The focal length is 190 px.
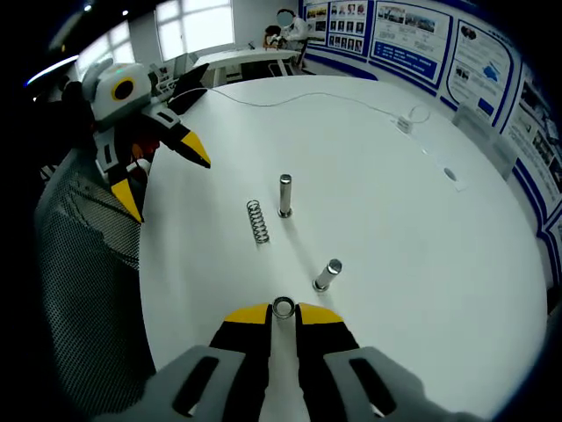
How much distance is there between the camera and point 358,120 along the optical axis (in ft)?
1.25

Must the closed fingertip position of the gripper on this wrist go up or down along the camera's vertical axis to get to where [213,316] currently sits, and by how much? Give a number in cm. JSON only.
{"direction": "down", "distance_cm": 3.8}

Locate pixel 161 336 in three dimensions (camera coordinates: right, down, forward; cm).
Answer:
(-13.4, 12.9, 13.7)

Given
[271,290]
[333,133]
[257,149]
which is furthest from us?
[333,133]

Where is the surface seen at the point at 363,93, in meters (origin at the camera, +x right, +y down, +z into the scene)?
(0.289, -0.451, 0.524)

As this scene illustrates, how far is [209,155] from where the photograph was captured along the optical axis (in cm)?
29.5

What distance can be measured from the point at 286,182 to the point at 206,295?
0.14m

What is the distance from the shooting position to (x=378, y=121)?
38.6cm

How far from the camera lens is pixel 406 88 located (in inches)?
59.73

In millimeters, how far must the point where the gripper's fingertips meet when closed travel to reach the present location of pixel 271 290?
53

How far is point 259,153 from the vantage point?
293 millimetres

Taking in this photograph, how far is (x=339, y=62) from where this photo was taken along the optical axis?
228.2 cm

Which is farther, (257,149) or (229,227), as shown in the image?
(257,149)

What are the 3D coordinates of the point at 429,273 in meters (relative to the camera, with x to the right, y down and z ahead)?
(0.187, 0.073, 0.175)

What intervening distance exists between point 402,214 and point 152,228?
35.4 cm

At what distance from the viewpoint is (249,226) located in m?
0.21

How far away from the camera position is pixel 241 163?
28.0 cm

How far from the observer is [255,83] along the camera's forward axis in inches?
21.97

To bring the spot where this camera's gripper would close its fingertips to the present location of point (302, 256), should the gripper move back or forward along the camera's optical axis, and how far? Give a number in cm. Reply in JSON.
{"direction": "forward", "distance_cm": 6.9}

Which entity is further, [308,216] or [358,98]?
[358,98]

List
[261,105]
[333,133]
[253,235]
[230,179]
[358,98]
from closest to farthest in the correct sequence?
[253,235] → [230,179] → [333,133] → [261,105] → [358,98]

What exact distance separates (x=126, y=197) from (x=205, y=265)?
11.2cm

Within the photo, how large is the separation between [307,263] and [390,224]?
0.12 meters

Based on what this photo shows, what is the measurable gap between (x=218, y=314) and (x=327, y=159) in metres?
0.27

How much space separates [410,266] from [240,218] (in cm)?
22.0

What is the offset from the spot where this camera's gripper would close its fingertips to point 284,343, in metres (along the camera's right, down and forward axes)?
(-0.004, 0.056, 0.019)

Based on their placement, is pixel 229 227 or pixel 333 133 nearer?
pixel 229 227
